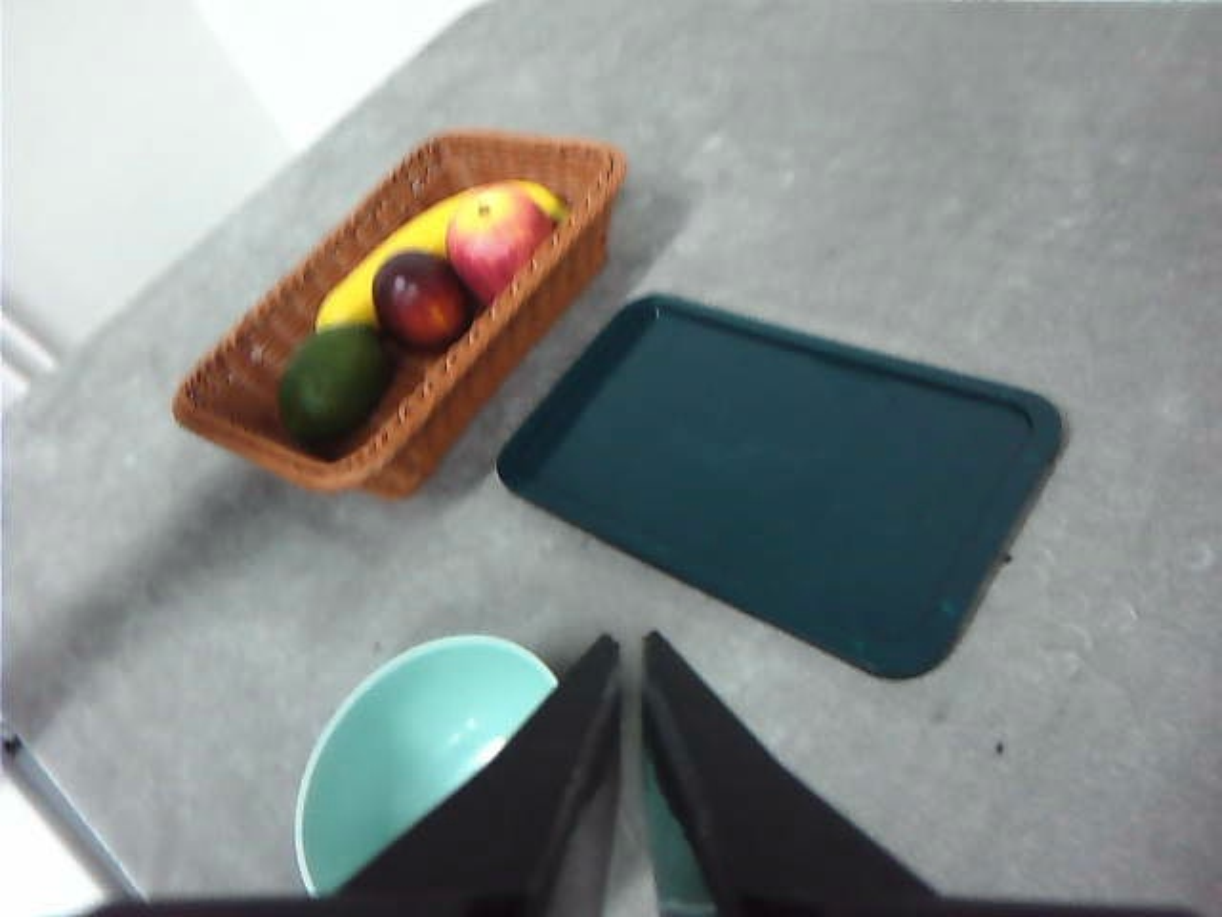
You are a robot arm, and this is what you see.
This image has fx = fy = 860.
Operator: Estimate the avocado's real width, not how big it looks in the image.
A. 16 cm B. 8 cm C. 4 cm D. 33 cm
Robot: B.
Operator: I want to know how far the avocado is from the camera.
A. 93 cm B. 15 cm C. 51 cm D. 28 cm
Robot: C.
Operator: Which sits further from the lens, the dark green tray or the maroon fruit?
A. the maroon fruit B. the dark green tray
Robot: A.
